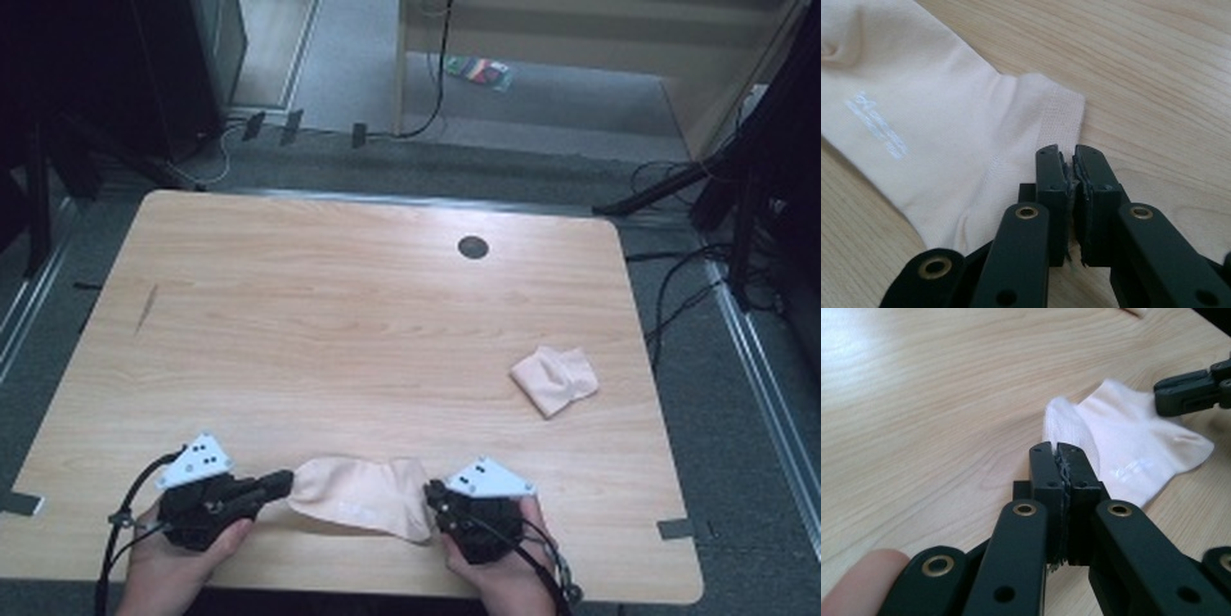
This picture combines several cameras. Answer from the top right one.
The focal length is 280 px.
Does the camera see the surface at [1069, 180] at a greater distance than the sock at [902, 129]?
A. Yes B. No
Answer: B
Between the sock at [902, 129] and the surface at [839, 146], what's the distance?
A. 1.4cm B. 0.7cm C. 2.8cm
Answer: C
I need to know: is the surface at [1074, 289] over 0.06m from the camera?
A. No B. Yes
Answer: B
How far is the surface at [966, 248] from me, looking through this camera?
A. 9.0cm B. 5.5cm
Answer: A
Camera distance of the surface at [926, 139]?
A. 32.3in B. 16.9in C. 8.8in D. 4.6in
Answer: D
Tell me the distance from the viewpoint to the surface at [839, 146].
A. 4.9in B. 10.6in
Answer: A
